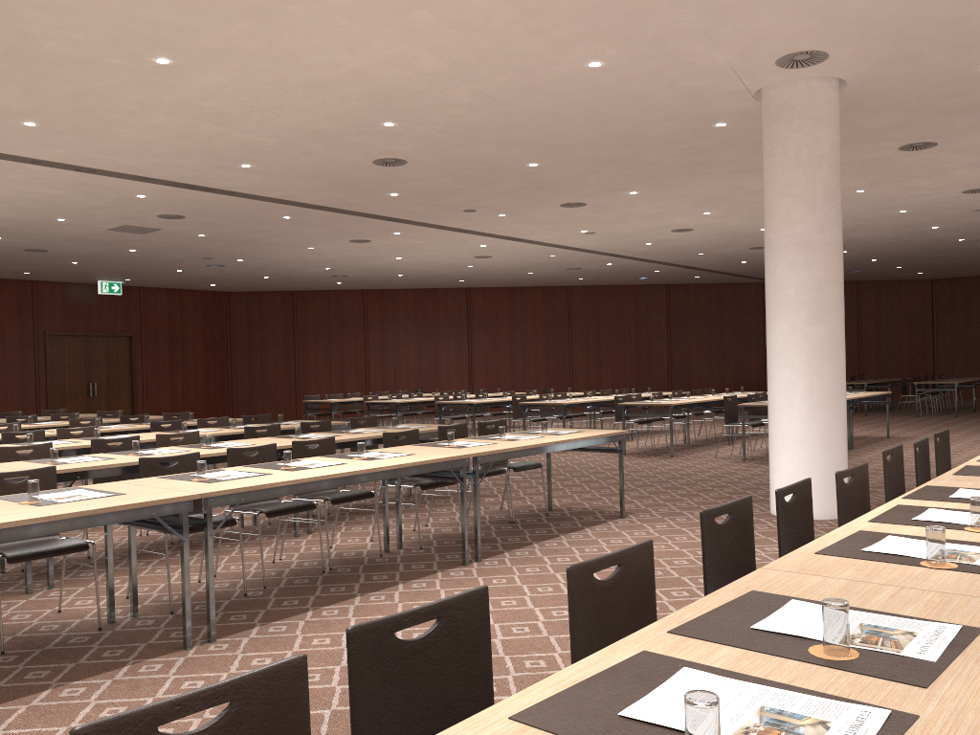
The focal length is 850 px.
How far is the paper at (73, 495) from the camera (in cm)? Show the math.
Edge pixels: (41, 499), (108, 491)
Actual size ≈ 36.5 cm
Size in pixels = sqrt((108 - 41)^2 + (499 - 491)^2) = 67 px
Depth = focal length * actual size / size in pixels = 850 * 36.5 / 67 = 463.1 cm
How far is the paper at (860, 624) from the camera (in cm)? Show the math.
Edge pixels: (767, 616), (949, 644)
Actual size ≈ 43.3 cm
Size in pixels = sqrt((949 - 767)^2 + (644 - 616)^2) = 184 px
Depth = focal length * actual size / size in pixels = 850 * 43.3 / 184 = 200.0 cm
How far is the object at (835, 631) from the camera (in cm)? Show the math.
Edge pixels: (835, 597), (836, 658)
Actual size ≈ 13.0 cm
Size in pixels = sqrt((836 - 835)^2 + (658 - 597)^2) = 61 px
Depth = focal length * actual size / size in pixels = 850 * 13.0 / 61 = 181.1 cm
